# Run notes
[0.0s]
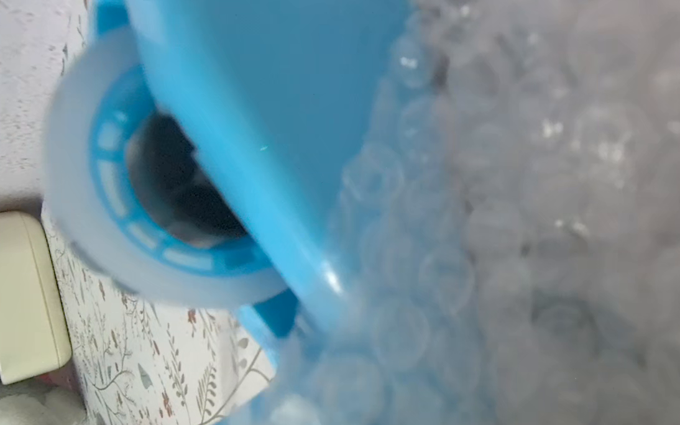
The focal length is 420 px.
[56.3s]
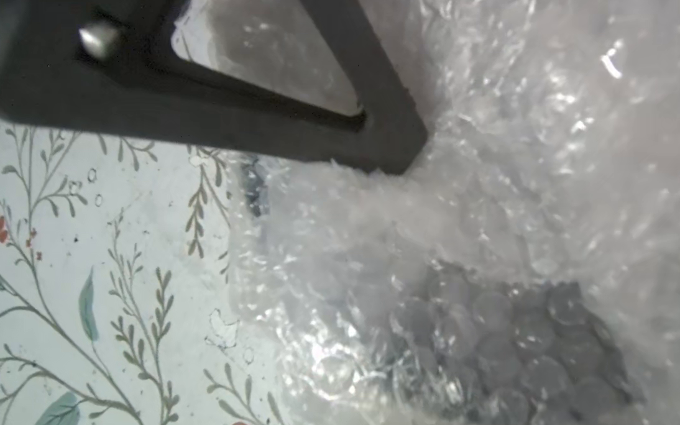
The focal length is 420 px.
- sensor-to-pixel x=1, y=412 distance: 22.7 cm
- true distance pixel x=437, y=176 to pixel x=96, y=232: 16.3 cm
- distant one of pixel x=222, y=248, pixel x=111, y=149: pixel x=111, y=149
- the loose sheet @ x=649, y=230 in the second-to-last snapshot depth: 5.1 cm
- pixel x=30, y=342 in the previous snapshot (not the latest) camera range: 62.5 cm
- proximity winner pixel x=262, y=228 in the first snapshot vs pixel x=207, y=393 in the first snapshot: pixel x=262, y=228 in the first snapshot
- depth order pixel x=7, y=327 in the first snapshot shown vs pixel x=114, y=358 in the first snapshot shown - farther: pixel x=7, y=327 in the first snapshot shown
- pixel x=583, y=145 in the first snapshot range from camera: 5.7 cm
